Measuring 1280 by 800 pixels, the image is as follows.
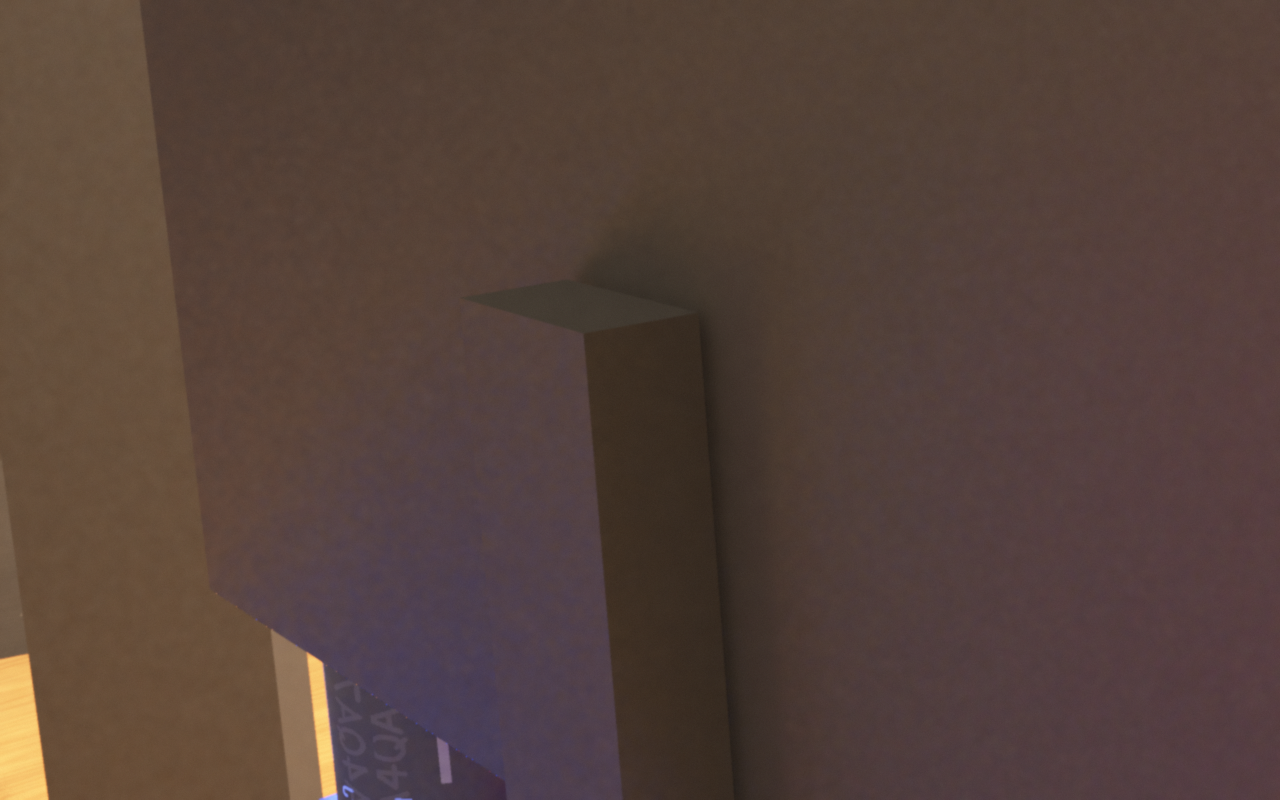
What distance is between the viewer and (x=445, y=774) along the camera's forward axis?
34.90 inches

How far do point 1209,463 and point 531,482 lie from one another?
176 mm

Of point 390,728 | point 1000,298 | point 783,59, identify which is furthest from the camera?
point 390,728

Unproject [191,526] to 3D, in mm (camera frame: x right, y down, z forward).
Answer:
(-364, 103, 2072)

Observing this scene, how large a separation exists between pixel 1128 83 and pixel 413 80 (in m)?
0.257

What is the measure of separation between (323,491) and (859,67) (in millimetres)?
302

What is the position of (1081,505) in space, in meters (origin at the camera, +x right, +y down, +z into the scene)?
(0.069, 0.016, 0.397)

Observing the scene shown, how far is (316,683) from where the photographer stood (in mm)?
3099

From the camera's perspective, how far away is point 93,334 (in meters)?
2.137

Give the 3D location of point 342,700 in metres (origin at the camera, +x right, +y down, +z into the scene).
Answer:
(-0.104, 0.105, 0.895)

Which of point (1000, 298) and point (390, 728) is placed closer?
point (1000, 298)

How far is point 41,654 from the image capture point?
234.5 cm

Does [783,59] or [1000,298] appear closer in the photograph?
[1000,298]

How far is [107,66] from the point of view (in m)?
2.025

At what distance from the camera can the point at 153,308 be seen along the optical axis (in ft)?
6.716

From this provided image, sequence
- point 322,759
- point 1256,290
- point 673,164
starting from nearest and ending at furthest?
1. point 1256,290
2. point 673,164
3. point 322,759

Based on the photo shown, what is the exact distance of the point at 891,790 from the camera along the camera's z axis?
46.1cm

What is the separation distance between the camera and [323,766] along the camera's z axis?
2.817 meters

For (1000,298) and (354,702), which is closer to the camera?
(1000,298)

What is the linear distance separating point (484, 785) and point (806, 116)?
19.21 inches

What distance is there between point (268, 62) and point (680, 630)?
244 mm

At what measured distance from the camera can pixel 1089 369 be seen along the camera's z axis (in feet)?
1.277

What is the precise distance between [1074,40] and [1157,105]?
2.0 cm
